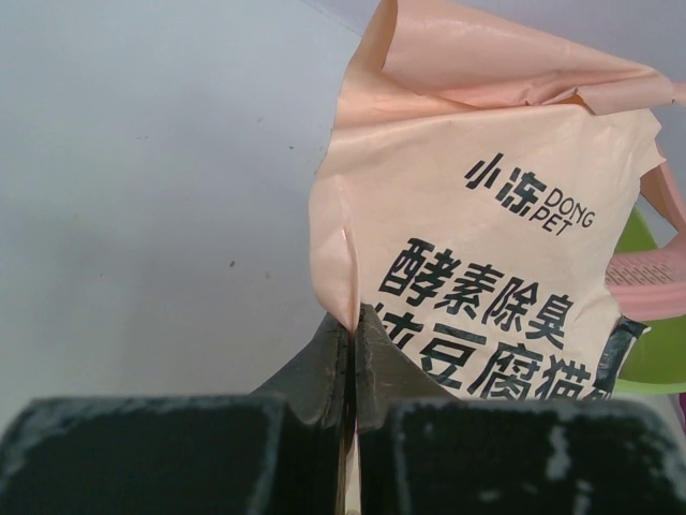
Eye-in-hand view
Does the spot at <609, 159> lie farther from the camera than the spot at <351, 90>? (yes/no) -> Yes.
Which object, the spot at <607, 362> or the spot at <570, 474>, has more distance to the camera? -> The spot at <607, 362>.
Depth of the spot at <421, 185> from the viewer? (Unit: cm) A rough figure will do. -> 13 centimeters.
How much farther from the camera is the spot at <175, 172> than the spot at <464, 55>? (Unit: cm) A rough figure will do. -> 26 centimeters.
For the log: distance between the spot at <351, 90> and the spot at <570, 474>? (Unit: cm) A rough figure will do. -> 10 centimeters.
